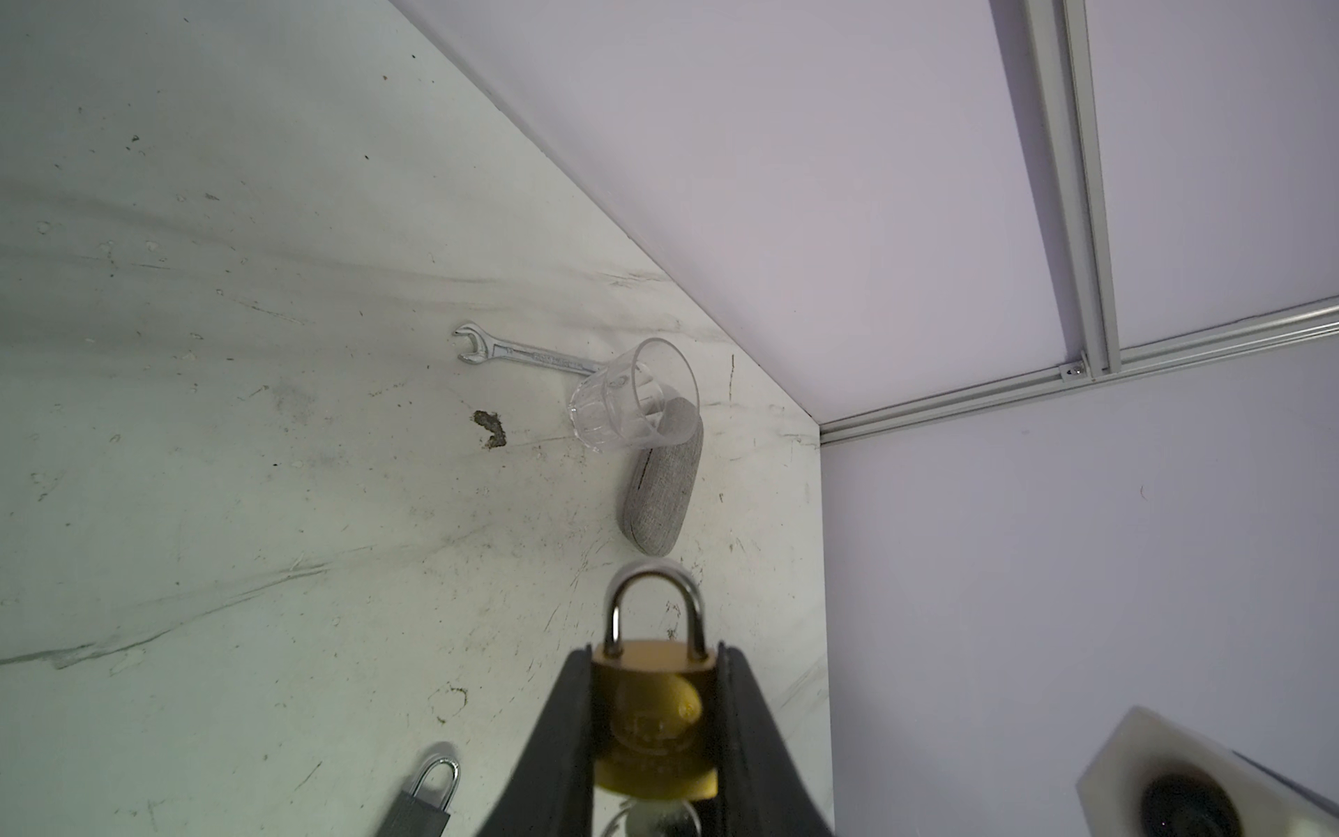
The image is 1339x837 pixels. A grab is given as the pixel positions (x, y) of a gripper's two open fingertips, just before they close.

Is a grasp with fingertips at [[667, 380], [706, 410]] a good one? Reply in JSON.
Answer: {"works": false, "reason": "finger_hits_object"}

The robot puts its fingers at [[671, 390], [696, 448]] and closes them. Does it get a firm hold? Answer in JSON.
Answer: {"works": false, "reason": "finger_hits_object"}

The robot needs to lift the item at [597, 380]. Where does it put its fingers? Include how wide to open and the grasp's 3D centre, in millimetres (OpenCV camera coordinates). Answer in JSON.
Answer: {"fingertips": [[624, 347], [659, 454]], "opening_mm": 90, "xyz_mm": [-14, -9, 400]}

